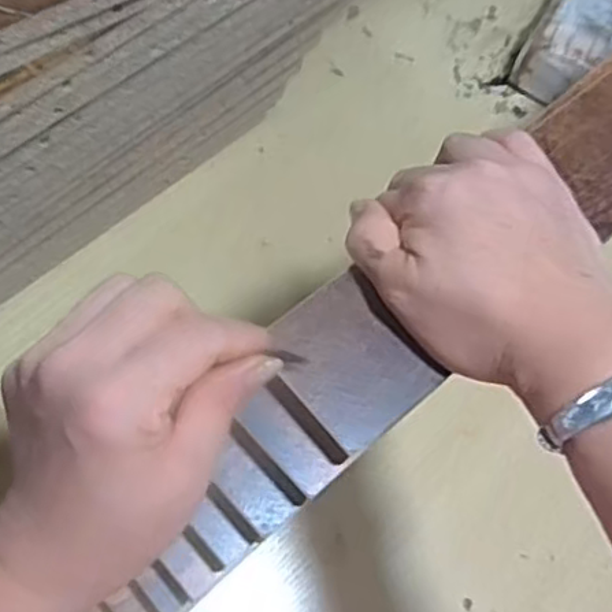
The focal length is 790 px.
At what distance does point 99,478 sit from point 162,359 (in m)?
0.044

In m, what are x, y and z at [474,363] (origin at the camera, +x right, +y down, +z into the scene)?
(0.063, 0.022, 0.317)

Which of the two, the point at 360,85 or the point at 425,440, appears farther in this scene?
the point at 360,85

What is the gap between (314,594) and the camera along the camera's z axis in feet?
1.694

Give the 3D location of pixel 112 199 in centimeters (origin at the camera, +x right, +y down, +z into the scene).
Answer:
(-13.9, -7.7, 55.4)

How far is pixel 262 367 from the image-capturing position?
30.2 centimetres

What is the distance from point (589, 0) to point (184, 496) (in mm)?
590

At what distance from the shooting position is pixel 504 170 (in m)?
0.341

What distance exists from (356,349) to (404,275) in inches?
1.43

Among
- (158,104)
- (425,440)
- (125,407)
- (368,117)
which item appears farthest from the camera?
(368,117)

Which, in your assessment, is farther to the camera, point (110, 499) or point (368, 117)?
point (368, 117)

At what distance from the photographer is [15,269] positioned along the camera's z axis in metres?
0.518

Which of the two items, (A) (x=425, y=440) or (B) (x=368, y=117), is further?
(B) (x=368, y=117)

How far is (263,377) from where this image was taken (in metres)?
0.303

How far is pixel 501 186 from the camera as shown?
336mm

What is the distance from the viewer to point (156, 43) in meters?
0.452

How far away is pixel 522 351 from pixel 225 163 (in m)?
0.379

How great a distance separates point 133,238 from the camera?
1.930ft

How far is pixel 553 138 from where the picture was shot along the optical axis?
39.5 centimetres

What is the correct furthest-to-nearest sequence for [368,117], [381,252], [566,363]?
[368,117] → [381,252] → [566,363]

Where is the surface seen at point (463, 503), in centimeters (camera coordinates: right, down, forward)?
(10.2, 13.2, 55.3)

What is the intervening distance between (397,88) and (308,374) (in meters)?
0.442

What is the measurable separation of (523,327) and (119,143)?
303 mm
